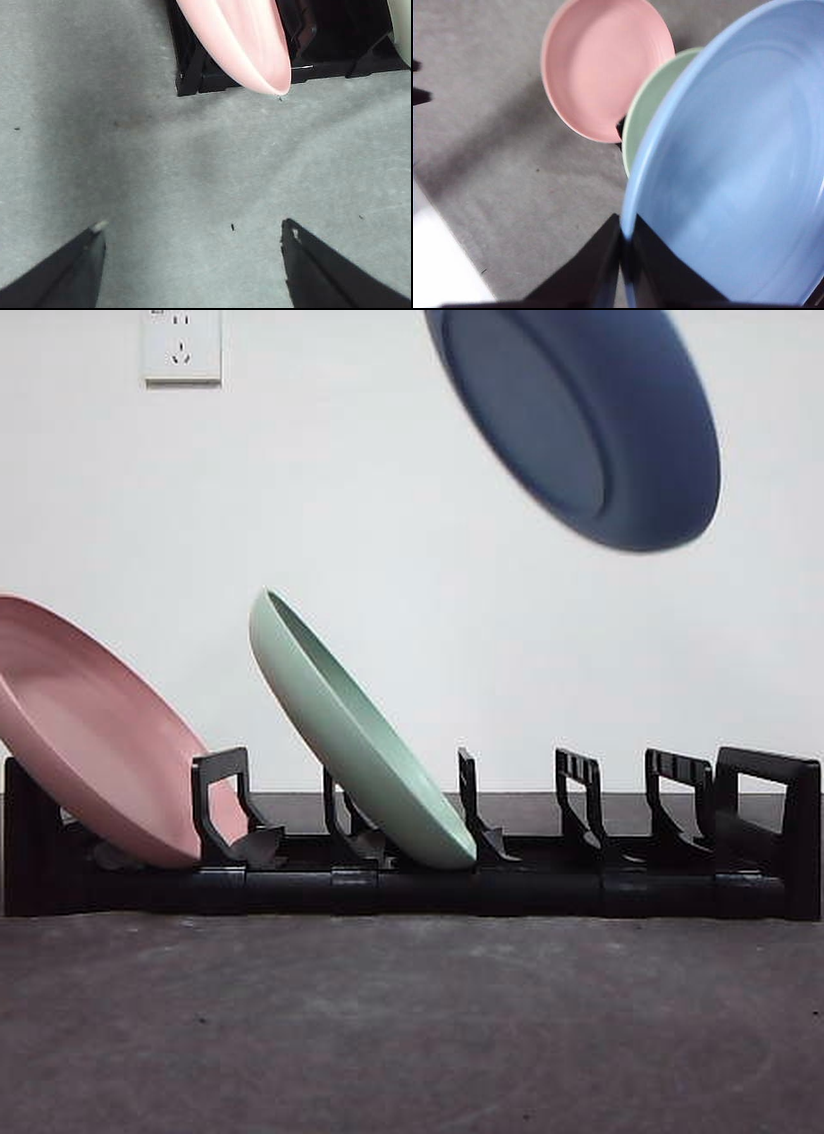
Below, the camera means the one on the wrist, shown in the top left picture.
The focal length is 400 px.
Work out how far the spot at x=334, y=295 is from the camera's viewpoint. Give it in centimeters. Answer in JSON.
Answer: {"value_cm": 8.6}
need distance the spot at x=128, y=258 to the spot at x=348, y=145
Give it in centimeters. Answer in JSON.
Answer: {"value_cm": 21.0}
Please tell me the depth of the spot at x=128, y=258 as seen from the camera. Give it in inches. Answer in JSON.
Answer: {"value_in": 11.7}
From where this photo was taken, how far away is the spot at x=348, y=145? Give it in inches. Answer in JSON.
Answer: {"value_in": 14.2}
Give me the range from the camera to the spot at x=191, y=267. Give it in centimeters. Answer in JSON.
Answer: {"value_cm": 30.4}
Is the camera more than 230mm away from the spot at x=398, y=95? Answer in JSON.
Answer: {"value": true}
